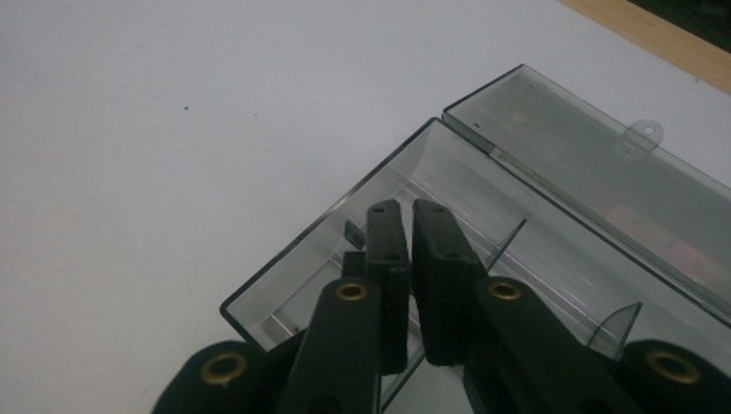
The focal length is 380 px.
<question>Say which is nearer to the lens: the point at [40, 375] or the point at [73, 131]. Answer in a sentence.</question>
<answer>It's the point at [40, 375].</answer>
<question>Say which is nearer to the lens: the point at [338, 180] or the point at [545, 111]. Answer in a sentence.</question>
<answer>It's the point at [338, 180].</answer>
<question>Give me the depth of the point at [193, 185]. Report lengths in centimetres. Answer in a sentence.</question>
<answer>That's 19.6 centimeters.</answer>
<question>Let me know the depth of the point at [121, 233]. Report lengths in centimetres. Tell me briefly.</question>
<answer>17.9 centimeters.</answer>
